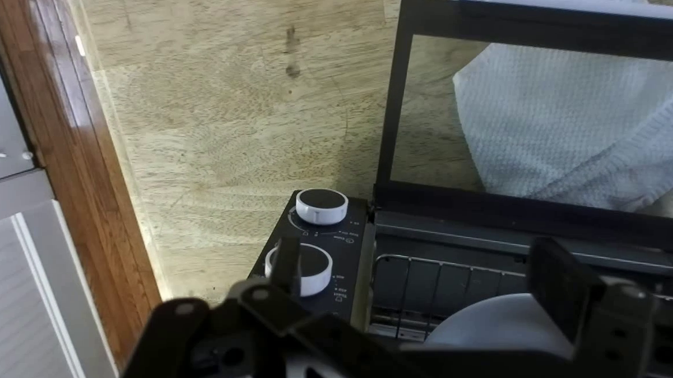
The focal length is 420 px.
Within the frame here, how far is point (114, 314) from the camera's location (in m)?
1.577

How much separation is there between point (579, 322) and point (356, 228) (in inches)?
8.58

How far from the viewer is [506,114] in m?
0.347

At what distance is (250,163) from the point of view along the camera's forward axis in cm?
41.3

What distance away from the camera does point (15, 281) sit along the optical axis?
51.95 inches

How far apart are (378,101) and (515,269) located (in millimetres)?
185

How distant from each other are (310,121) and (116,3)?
202mm

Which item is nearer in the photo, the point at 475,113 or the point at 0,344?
the point at 475,113

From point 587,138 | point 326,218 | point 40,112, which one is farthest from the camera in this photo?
point 40,112

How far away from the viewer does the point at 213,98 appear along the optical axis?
39.7cm

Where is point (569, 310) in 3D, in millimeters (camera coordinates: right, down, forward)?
(73, 38, 131)

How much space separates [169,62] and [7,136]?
51.90 inches

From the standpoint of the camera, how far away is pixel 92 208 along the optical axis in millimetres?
1450

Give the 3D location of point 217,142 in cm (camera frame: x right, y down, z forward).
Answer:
(-11.5, -4.5, 41.1)

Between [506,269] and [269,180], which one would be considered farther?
[269,180]

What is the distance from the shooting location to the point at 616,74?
0.332 meters

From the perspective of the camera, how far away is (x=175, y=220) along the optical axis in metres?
0.442

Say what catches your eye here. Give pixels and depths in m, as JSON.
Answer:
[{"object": "white waffle-textured cloth", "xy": [572, 126], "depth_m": 0.348}]
